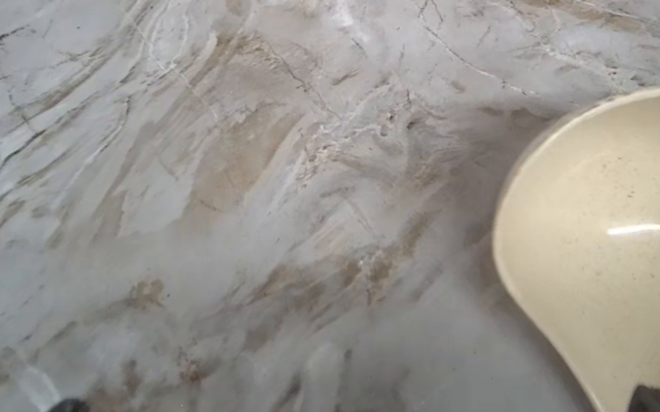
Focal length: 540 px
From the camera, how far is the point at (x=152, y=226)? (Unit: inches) 8.3 inches.
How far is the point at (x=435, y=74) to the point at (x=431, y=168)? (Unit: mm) 46 millimetres.
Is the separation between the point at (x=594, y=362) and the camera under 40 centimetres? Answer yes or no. Yes.
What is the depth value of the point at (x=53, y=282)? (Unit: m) 0.205 metres.
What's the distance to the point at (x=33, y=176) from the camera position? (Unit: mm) 230 millimetres.
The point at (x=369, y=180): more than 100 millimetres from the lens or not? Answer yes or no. Yes.
